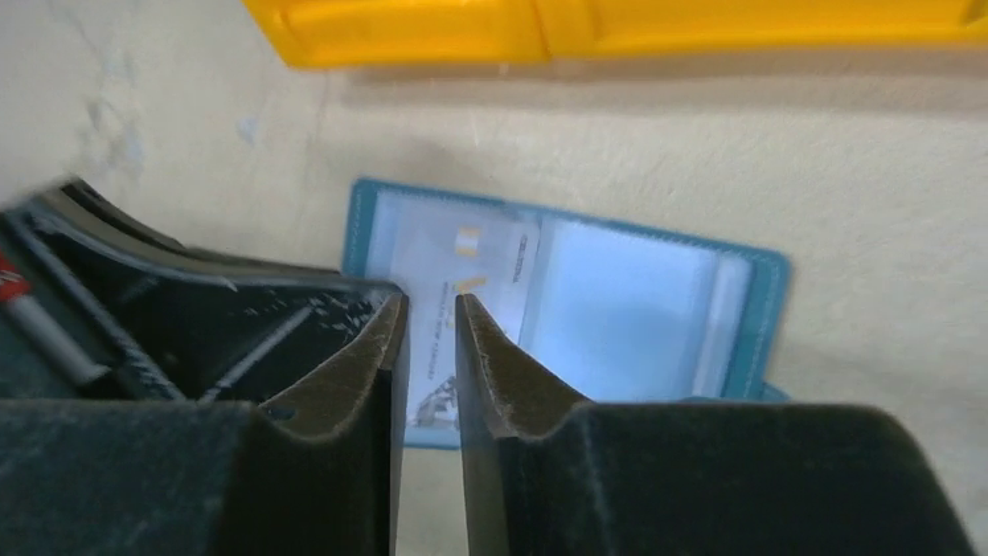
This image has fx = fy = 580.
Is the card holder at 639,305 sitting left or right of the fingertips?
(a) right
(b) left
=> a
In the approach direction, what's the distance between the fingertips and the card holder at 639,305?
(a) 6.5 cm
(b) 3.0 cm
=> b
